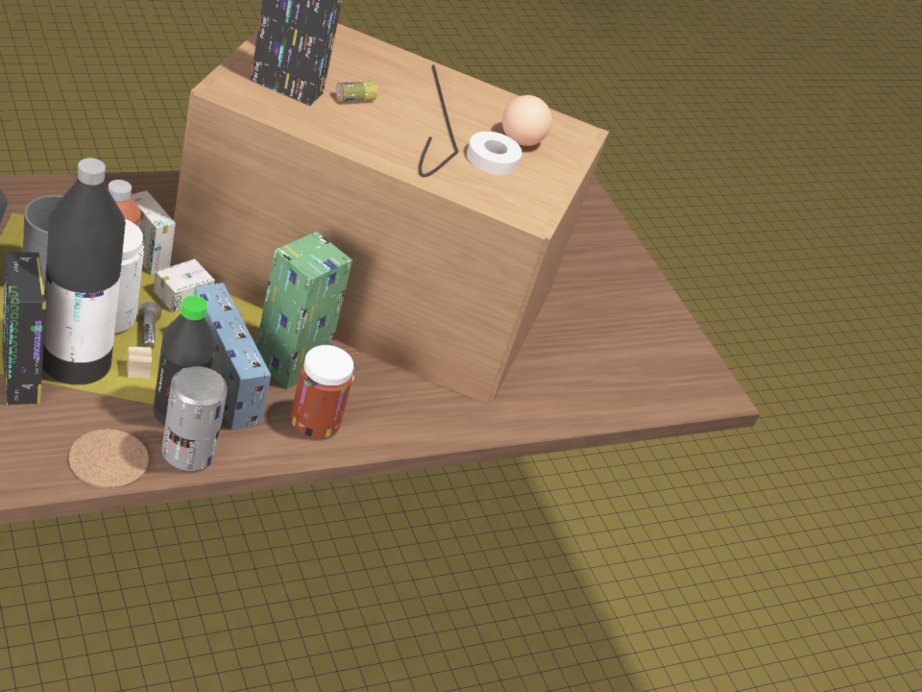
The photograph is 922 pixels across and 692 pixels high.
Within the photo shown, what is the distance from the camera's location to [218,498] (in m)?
2.79

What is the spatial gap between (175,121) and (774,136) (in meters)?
1.89

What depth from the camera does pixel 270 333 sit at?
183.2cm

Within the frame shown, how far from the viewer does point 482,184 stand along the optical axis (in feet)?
5.88

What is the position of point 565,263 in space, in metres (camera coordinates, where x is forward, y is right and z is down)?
(2.211, 0.165, -0.130)

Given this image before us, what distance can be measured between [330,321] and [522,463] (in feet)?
4.28

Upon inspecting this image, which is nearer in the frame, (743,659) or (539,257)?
(539,257)

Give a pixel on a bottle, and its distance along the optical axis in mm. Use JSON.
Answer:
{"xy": [83, 279], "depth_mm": 1657}

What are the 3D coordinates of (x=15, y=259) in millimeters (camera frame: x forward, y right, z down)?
(1665, -531, -103)

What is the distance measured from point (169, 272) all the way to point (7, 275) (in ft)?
0.98

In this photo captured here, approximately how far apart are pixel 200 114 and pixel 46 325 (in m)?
0.33

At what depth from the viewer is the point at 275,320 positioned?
1.81 metres

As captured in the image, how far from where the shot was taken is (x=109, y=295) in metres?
1.70

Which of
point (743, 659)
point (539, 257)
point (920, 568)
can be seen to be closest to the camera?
point (539, 257)

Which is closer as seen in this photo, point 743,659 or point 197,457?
point 197,457

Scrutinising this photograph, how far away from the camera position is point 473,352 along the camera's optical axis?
6.168 ft

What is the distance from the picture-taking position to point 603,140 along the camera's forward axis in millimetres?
1942

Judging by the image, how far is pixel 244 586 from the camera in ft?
8.68
